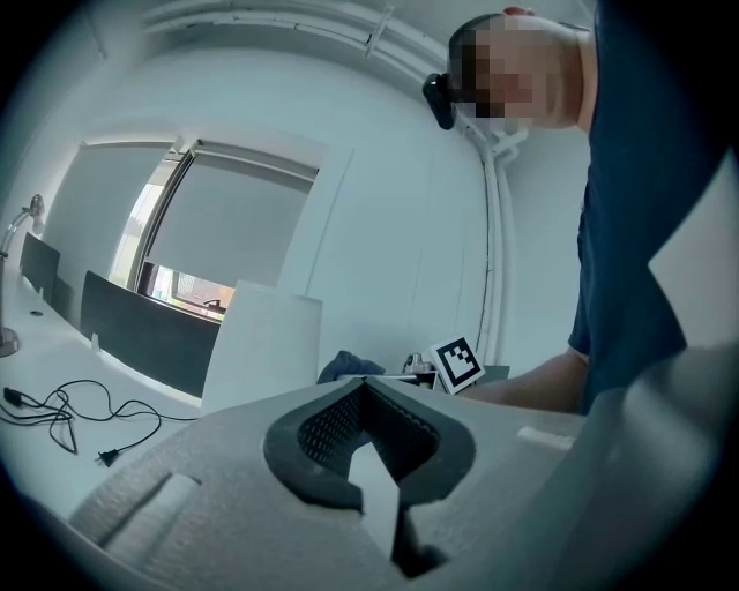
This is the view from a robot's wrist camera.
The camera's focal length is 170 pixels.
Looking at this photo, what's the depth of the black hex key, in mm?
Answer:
Black hex key not found
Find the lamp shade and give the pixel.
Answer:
(265, 343)
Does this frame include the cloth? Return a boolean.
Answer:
True
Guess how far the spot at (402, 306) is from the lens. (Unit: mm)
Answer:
713
